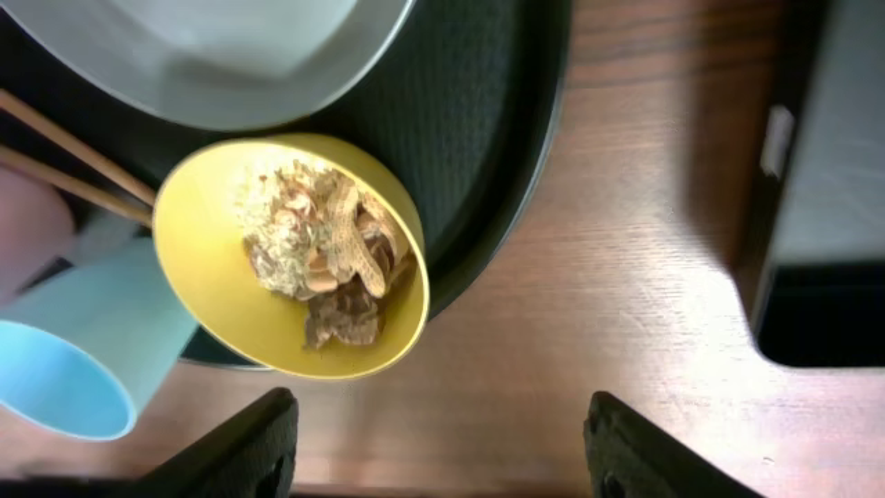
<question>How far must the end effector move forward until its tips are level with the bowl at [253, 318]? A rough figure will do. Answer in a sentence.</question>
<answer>The forward offset of the bowl at [253, 318] from the gripper's fingertips along the approach axis is 12 cm.</answer>
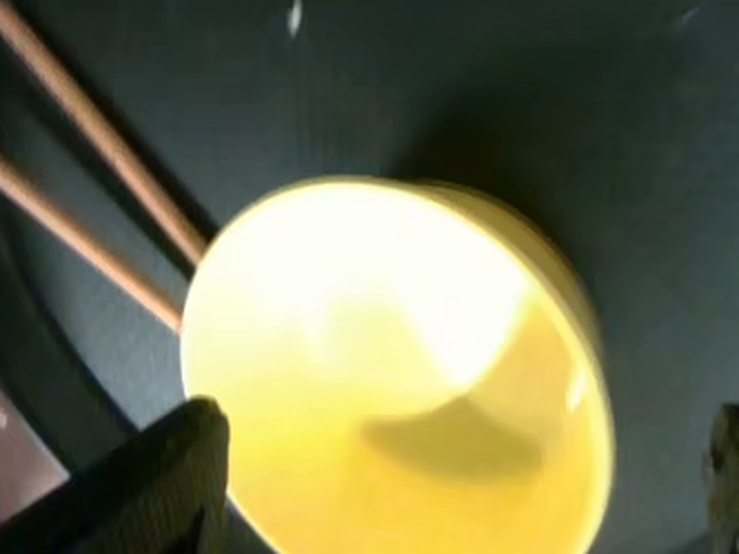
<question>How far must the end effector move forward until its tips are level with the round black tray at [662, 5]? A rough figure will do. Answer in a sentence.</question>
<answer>The forward offset of the round black tray at [662, 5] from the gripper's fingertips along the approach axis is 11 cm.</answer>
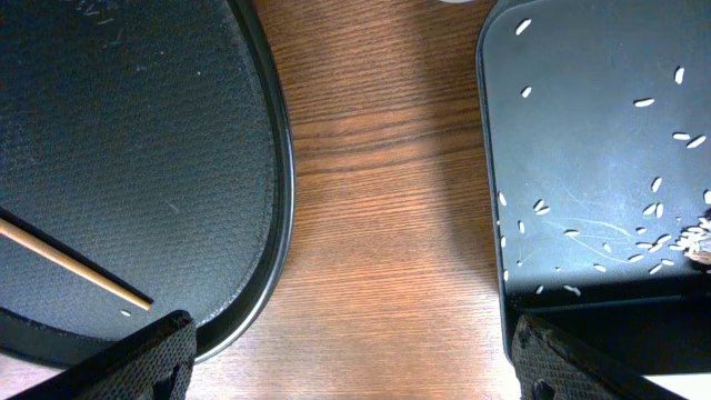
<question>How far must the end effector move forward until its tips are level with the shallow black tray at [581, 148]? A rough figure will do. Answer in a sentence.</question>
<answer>The forward offset of the shallow black tray at [581, 148] from the gripper's fingertips along the approach axis is 10 cm.</answer>
